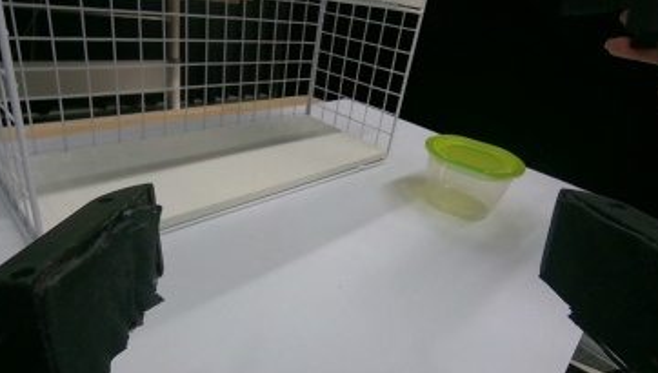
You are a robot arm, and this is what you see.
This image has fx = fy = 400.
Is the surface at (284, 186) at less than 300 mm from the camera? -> No
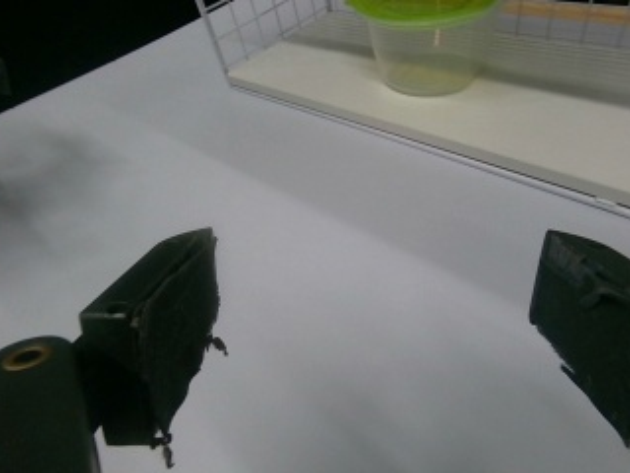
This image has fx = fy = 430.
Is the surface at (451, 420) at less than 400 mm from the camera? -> Yes
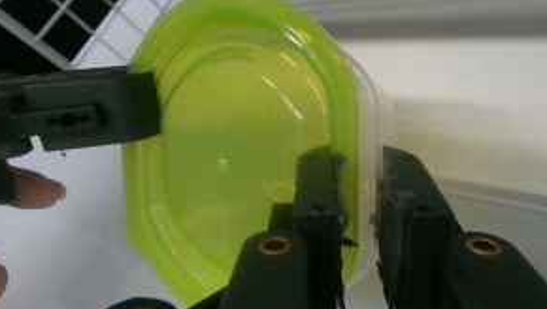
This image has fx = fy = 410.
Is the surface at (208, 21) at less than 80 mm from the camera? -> No
